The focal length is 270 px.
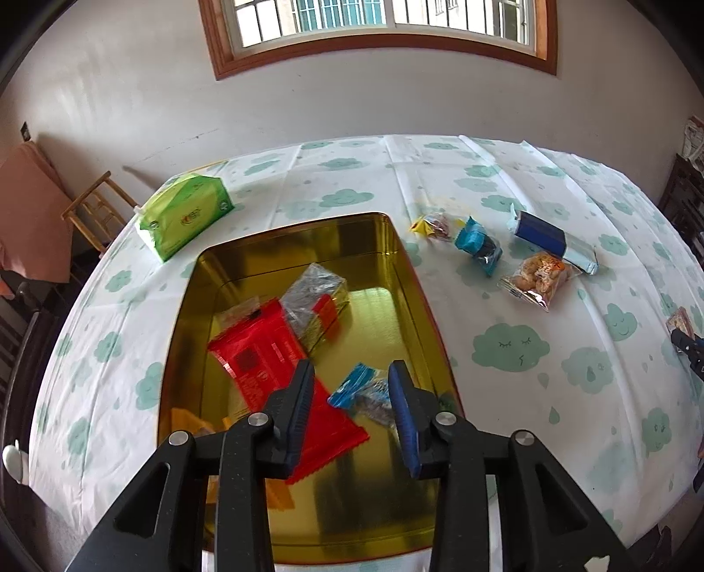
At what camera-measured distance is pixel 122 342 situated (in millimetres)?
226

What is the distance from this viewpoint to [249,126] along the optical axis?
0.98 metres

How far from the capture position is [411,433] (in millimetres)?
71

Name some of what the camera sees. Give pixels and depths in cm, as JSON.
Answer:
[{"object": "gold tin", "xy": [405, 264], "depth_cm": 18.9}, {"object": "blue-wrapped snack", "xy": [363, 396], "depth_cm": 15.6}, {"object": "blue bar", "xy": [550, 236], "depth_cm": 22.3}, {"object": "green tissue pack", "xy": [185, 214], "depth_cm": 29.7}, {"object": "yellow-ended candy", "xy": [434, 225], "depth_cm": 25.2}, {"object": "red packet", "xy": [269, 357], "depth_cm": 16.5}]

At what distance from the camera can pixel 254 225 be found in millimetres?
319

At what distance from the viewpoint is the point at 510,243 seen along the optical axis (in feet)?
0.84

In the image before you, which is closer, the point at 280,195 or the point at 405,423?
the point at 405,423

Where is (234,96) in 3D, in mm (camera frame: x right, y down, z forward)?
(-513, -889, 858)

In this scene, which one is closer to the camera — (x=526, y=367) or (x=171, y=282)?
(x=526, y=367)

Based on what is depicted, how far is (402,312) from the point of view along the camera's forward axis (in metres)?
0.22

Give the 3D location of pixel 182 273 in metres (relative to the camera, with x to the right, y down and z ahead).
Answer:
(-0.203, -0.030, 0.281)

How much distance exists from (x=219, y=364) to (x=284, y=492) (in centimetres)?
11.6

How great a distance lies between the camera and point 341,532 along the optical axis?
0.12m

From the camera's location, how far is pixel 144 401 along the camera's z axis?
182 mm

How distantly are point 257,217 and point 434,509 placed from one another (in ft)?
1.18

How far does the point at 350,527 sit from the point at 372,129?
1251 millimetres

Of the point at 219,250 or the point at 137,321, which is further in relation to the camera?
the point at 137,321

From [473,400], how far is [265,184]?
0.41m
